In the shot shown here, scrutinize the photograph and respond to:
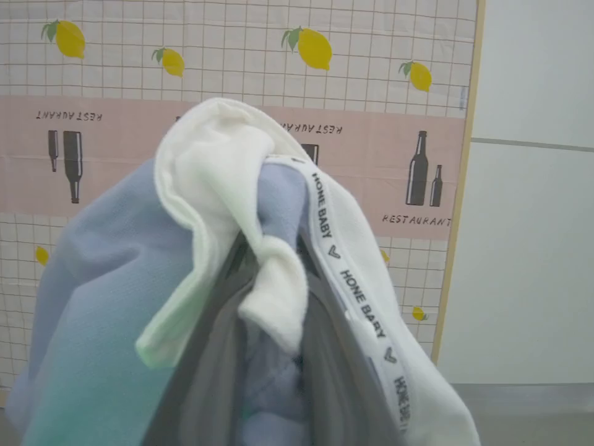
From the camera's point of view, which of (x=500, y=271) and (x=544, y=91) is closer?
(x=544, y=91)

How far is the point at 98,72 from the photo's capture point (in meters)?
0.666

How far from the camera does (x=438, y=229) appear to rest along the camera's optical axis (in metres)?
0.827

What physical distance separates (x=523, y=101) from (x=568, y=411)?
1080 millimetres

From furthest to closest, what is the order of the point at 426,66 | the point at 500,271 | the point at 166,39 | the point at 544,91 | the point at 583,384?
the point at 583,384 > the point at 500,271 > the point at 544,91 > the point at 426,66 > the point at 166,39

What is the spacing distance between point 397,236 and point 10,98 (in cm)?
105.0

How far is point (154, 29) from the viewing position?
0.664 meters

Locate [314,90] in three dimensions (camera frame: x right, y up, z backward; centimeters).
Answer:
(4.0, 32.4, -73.5)

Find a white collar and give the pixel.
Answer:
(218, 173)

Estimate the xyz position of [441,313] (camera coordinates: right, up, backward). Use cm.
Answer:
(38.3, -24.2, -86.3)

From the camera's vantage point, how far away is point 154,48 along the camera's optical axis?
67.2cm

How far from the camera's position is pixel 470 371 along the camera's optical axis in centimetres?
112.7

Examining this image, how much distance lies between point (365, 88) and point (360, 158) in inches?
6.68

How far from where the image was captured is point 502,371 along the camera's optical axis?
1138mm

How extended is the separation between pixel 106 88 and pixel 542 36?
122.1 centimetres

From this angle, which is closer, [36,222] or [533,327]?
[36,222]

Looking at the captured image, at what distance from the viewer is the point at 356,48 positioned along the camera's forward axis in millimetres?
728

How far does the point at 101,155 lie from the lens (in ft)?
2.312

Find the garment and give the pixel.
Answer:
(112, 278)
